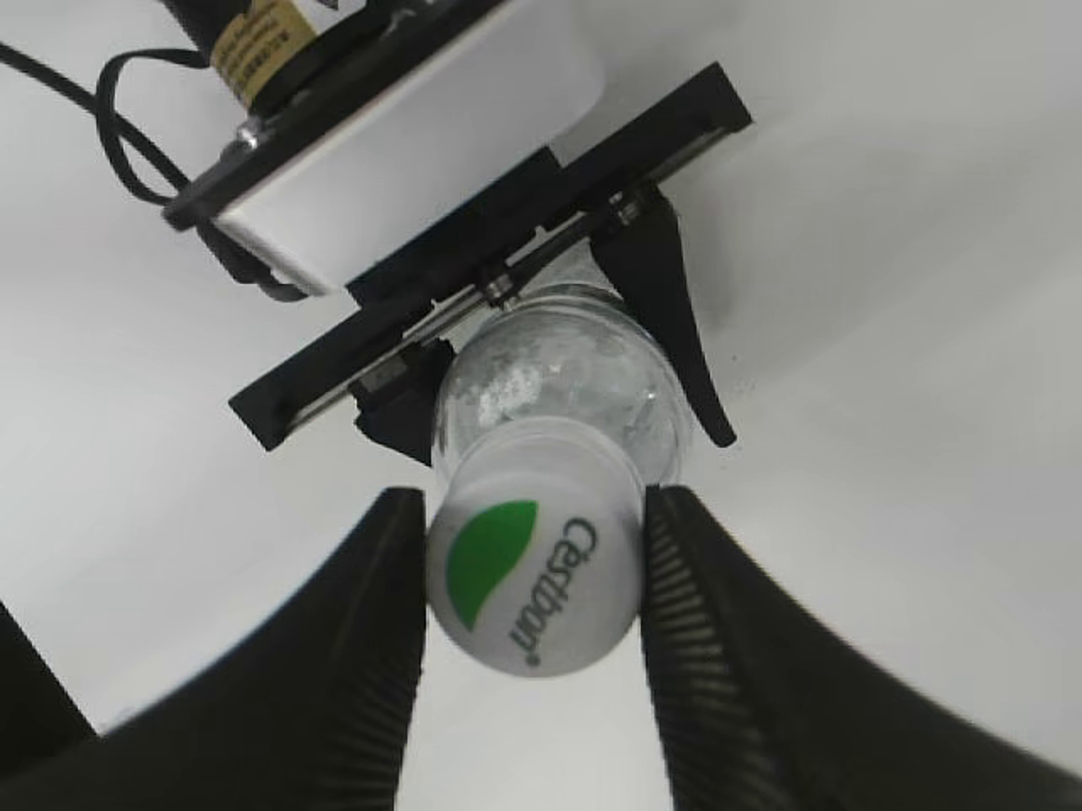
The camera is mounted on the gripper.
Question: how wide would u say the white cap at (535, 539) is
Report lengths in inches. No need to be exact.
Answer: 1

